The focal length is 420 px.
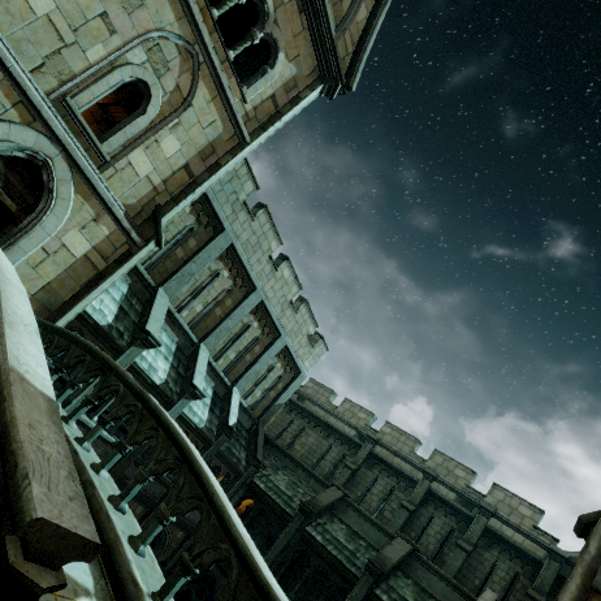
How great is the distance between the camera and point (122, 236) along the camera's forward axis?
10.4m

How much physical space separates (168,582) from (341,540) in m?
15.2

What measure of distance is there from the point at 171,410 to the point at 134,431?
31.8ft

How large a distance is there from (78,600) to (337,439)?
22307 mm

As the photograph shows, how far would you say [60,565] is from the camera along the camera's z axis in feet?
4.57

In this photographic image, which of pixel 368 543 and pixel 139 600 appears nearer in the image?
pixel 139 600

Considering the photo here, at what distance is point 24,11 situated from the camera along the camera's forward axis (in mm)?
8008

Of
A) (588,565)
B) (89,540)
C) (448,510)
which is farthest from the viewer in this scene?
(448,510)

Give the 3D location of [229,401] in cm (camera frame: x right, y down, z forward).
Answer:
(-326, 458, 1815)

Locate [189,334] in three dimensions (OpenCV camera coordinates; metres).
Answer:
(-4.48, 1.42, 16.05)

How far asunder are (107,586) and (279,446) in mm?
18349

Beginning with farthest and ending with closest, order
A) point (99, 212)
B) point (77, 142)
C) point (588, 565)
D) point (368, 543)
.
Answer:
point (368, 543)
point (99, 212)
point (77, 142)
point (588, 565)

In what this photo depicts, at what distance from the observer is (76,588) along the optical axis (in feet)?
11.3

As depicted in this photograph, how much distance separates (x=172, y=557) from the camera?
1715 centimetres

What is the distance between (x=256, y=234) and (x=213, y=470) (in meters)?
16.1

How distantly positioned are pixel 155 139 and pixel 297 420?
65.4ft

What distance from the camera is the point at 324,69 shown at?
45.8 ft

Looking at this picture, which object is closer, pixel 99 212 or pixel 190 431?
pixel 99 212

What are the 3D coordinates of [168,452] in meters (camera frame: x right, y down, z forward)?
(-1.75, 2.00, 5.20)

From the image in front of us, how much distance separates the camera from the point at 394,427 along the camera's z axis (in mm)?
23884

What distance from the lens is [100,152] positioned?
9687 mm

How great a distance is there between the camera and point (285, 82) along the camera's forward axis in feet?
43.1

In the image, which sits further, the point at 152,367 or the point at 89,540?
the point at 152,367
